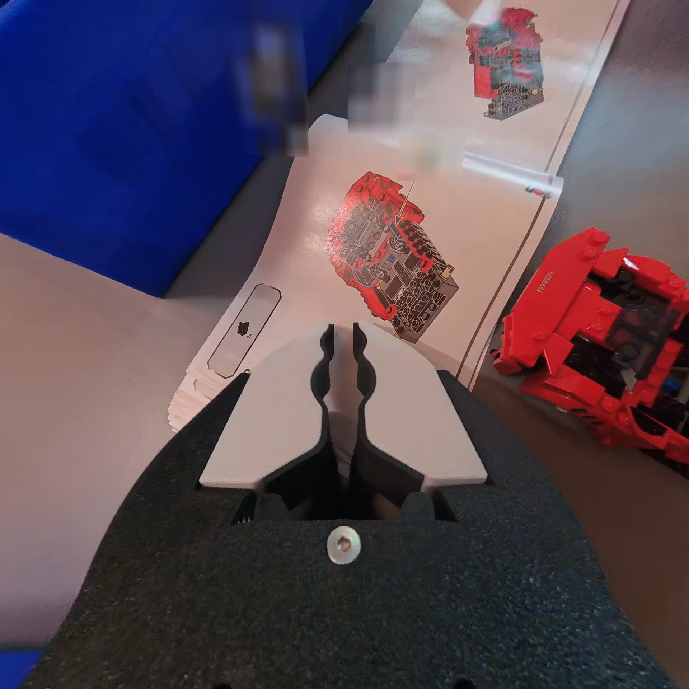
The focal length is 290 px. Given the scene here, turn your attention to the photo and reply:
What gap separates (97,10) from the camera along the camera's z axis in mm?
86

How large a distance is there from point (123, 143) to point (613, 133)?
0.803ft

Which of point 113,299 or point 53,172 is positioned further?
point 113,299

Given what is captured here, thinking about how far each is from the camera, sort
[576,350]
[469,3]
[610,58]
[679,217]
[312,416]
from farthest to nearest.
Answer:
[469,3], [610,58], [679,217], [576,350], [312,416]

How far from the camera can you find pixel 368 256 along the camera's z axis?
148 mm

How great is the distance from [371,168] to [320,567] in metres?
0.161

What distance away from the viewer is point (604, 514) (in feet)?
0.379

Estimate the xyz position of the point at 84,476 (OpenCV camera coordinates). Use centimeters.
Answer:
(-12.9, 6.5, 14.3)

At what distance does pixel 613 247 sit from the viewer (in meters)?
0.145

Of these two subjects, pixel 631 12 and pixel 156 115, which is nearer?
pixel 156 115

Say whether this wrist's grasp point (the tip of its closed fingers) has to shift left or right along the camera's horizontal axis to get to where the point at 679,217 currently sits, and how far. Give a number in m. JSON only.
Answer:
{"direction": "right", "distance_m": 0.168}

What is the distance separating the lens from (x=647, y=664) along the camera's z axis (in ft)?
0.133

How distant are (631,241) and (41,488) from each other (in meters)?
0.318

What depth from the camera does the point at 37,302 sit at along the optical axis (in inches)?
6.90

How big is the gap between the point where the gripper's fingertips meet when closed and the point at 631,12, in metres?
0.277

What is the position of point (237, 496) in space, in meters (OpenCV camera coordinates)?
(-0.023, 0.032, 0.061)

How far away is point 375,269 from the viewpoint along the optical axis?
147mm

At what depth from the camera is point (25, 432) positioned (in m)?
0.153

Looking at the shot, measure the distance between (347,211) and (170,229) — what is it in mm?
92

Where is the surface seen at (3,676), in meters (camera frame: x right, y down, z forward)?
(-0.123, 0.120, 0.104)

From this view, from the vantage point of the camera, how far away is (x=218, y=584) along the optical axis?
0.149ft

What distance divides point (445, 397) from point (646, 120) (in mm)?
213

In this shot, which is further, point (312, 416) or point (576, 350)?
point (576, 350)

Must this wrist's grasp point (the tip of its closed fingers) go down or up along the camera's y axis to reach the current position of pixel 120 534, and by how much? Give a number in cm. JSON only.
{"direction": "down", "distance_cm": 4.5}

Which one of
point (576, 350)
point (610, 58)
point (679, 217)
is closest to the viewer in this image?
point (576, 350)

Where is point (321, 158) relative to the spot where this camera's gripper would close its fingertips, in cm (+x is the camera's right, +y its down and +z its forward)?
(-1.2, -8.9, 0.8)

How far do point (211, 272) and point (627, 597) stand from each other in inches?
9.26
